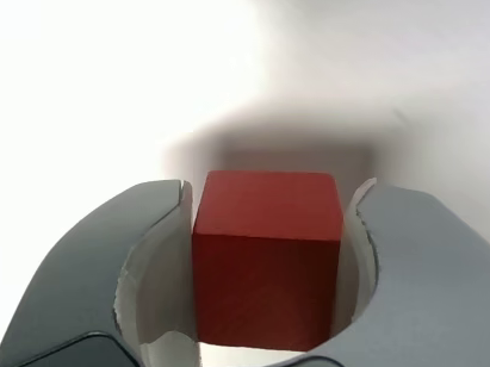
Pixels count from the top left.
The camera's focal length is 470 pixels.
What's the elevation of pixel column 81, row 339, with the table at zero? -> 11.6 cm
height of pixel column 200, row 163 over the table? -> 0.0 cm
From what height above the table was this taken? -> 16.6 cm
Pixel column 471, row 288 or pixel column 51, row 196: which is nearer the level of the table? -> pixel column 51, row 196
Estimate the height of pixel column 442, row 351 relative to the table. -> 11.7 cm
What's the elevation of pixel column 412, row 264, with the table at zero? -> 9.9 cm
